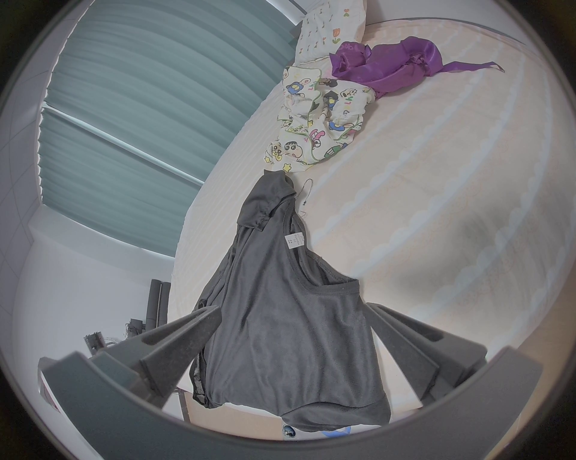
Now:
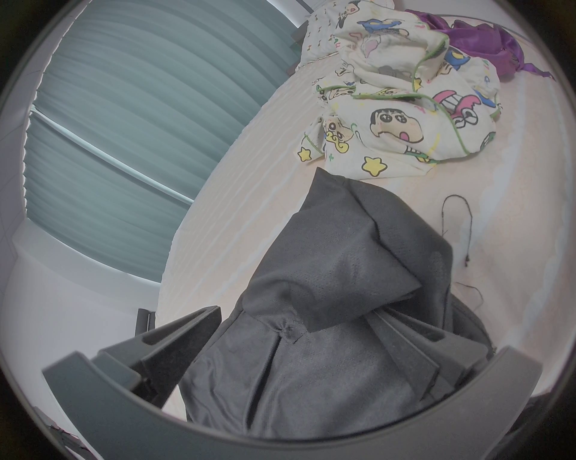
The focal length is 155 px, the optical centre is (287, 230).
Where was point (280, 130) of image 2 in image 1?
[265, 134]
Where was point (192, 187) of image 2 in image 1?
[201, 169]
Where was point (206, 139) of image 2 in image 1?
[213, 128]
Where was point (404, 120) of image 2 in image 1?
[294, 148]
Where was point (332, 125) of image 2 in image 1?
[275, 147]
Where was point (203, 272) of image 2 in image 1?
[214, 228]
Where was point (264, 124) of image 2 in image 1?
[258, 124]
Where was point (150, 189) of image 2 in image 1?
[164, 172]
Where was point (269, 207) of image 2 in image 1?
[252, 186]
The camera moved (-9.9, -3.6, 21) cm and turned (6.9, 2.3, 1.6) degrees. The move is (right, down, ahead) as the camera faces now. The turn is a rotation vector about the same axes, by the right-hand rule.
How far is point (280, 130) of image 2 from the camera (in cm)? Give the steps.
Match in image 1: (265, 134)
Lens distortion: too large to triangulate
Depth by eye ≈ 37.8 cm
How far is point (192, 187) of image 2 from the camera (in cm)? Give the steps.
Match in image 1: (201, 169)
Lens distortion: too large to triangulate
Depth by eye ≈ 129.0 cm
